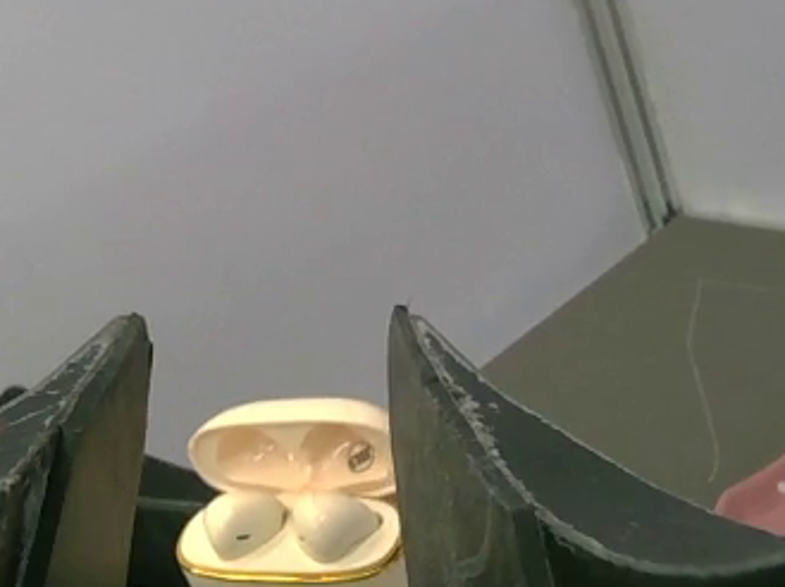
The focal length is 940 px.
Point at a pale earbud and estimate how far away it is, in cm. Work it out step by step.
Pixel: (332, 523)
Edges: (298, 538), (364, 505)
Size in the image = √((364 − 298)² + (538 − 505)²) = 74 px
Actual size ≈ 1.5 cm
Depth = focal length × actual size / size in the image = 940 × 1.5 / 74 = 19.1 cm
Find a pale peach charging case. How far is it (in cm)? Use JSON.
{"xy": [285, 449], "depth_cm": 21.3}
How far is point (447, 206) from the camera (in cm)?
80.6
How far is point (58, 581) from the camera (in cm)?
8.9
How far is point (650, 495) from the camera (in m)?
0.08
